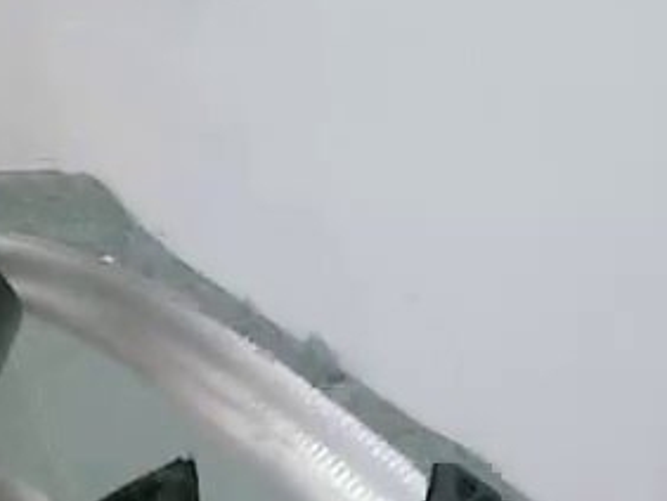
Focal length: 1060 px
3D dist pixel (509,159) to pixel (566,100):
1.6 inches
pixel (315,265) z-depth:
24.0 inches
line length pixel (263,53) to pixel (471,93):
5.7 inches
